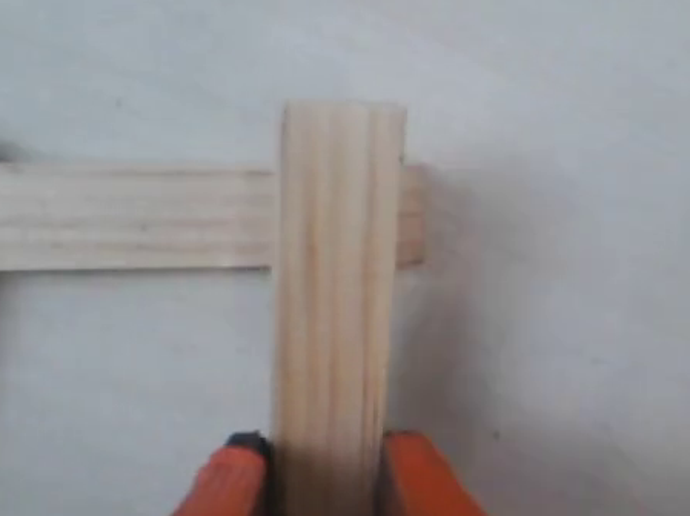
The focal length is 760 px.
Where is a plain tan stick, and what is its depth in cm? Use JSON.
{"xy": [341, 149], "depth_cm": 9.9}
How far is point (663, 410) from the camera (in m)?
0.146
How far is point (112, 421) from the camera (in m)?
0.139
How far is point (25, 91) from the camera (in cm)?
13.0
